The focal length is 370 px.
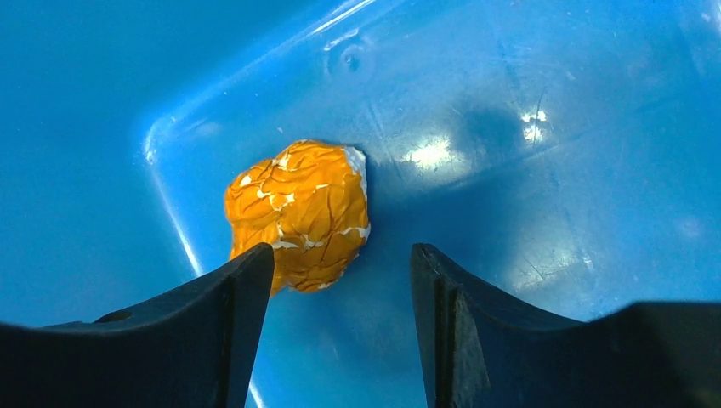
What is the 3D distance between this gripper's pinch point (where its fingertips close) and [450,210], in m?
0.048

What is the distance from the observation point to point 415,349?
0.551 feet

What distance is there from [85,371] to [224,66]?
148mm

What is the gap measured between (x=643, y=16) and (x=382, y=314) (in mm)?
150

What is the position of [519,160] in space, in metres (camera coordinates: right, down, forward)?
(0.062, -0.018, 0.142)

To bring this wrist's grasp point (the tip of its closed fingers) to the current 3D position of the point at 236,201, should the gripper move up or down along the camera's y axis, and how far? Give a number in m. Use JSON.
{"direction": "up", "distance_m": 0.020}

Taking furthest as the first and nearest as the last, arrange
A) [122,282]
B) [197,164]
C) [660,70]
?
1. [197,164]
2. [122,282]
3. [660,70]

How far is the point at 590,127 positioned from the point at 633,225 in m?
0.040

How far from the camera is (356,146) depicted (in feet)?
0.523

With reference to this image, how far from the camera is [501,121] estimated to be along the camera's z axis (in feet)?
0.465

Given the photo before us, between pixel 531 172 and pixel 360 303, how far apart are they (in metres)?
0.093

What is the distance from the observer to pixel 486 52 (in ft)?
0.457

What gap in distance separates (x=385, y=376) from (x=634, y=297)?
0.109 metres

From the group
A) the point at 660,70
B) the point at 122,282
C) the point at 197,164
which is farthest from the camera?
the point at 197,164

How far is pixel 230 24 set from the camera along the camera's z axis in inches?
5.84

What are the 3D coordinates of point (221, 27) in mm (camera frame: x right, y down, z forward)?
(-56, -73, 148)

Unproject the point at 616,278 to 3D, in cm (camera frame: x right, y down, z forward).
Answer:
(9.8, 2.7, 13.9)

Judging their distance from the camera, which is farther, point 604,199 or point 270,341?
point 270,341

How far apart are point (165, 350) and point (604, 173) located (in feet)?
0.485

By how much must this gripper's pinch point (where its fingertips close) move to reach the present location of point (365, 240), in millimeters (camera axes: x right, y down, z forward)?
(10, -4, 2)

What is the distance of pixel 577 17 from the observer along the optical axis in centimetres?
12.9

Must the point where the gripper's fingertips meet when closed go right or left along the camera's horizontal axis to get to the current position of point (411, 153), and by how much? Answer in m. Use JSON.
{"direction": "right", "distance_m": 0.029}

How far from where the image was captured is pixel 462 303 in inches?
3.29

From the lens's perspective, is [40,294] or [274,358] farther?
[274,358]

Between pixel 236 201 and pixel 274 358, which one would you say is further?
pixel 274 358

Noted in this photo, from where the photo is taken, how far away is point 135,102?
0.554 ft

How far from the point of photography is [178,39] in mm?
146
